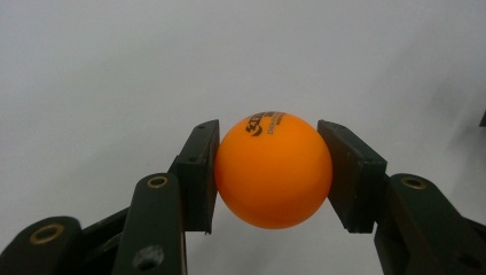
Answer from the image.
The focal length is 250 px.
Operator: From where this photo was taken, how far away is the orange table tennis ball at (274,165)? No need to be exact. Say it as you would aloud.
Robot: Eight centimetres
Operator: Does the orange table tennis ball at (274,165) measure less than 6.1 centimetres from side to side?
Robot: Yes
